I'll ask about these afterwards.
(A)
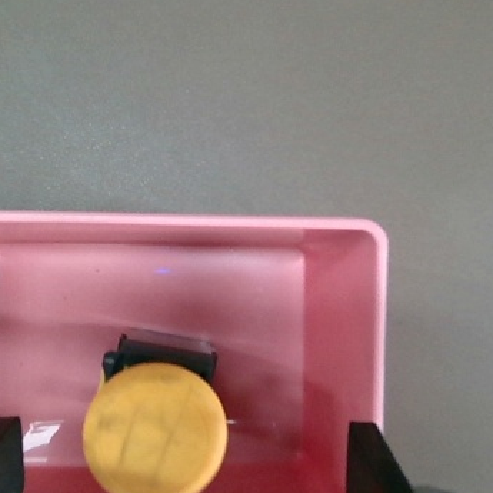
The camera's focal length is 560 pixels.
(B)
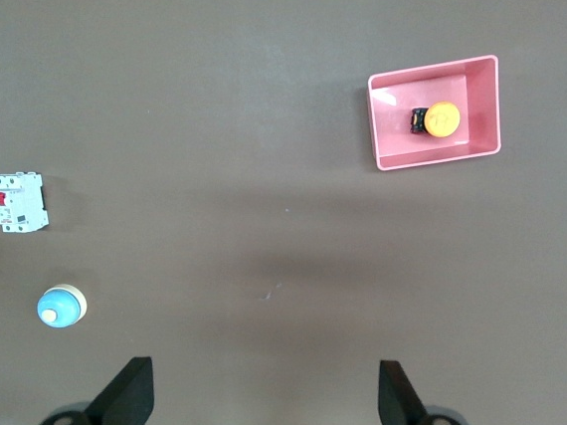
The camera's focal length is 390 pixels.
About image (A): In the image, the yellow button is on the left.
